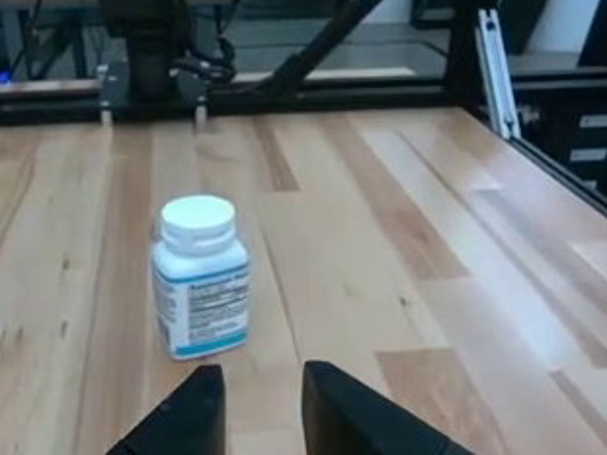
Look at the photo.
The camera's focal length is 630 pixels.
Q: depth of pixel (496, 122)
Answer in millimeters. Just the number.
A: 733
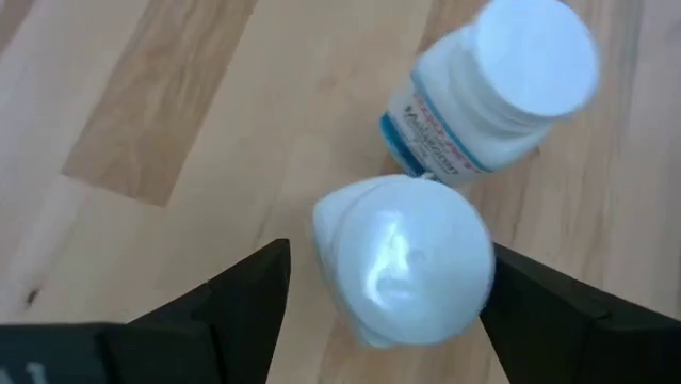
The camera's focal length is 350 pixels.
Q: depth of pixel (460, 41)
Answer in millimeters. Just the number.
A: 106
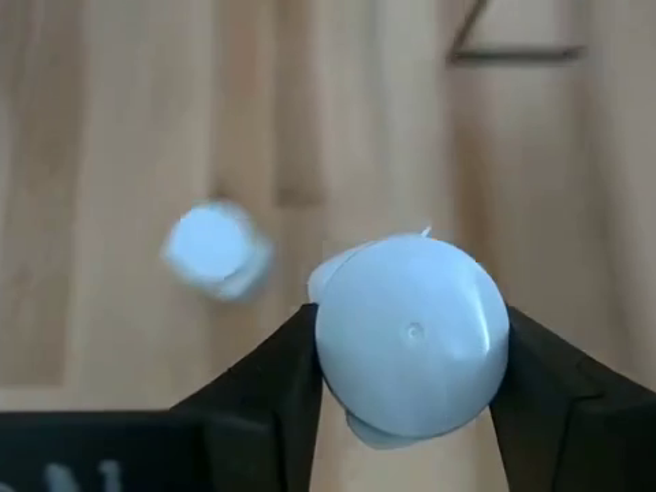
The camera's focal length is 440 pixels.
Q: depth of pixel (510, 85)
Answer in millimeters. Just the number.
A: 350
